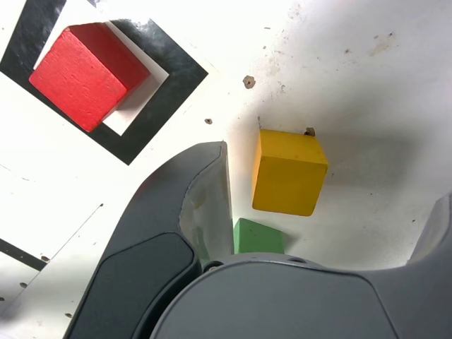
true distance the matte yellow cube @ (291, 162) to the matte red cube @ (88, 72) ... 12.0 cm.
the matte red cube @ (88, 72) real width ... 5.4 cm.
